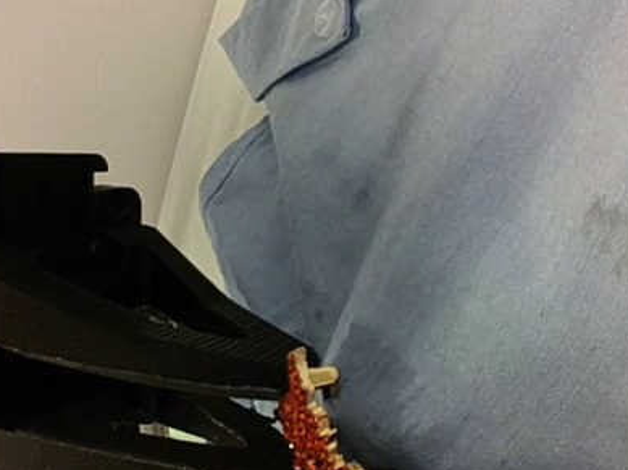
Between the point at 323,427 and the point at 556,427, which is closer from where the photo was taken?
the point at 556,427

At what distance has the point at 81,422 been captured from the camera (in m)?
0.109

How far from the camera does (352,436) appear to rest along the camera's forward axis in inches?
4.36

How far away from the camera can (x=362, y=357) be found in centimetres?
11.5

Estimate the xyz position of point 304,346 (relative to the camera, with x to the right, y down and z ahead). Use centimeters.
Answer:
(-0.2, 2.2, 10.7)

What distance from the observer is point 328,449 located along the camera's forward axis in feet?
0.308

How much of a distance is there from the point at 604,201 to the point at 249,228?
0.130 metres

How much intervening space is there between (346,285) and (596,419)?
0.231 feet

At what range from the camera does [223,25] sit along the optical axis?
1.228ft

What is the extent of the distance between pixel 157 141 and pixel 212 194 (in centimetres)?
28.3

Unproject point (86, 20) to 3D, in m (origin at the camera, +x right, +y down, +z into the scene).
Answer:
(-0.185, -0.176, 0.405)

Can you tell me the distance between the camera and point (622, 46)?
0.070 metres

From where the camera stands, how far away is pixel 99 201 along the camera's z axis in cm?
14.9

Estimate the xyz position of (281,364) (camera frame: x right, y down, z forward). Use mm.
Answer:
(-6, 24, 100)

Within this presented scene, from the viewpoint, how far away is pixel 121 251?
14.2 cm

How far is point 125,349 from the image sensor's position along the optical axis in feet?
0.328

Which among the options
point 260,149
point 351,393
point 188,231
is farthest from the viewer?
point 188,231

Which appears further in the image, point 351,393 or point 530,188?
point 351,393

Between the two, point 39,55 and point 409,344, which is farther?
point 39,55

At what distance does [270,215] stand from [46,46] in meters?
0.342

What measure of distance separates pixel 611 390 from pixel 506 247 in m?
0.030

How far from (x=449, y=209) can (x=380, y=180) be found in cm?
2.7

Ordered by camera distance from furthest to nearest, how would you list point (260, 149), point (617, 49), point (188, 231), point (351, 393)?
point (188, 231)
point (260, 149)
point (351, 393)
point (617, 49)
